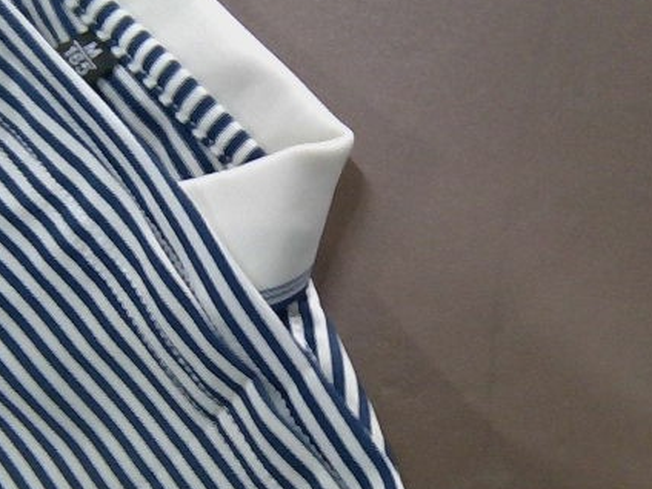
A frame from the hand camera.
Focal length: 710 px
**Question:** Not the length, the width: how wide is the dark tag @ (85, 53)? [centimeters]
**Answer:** Close to 1.2 centimeters.

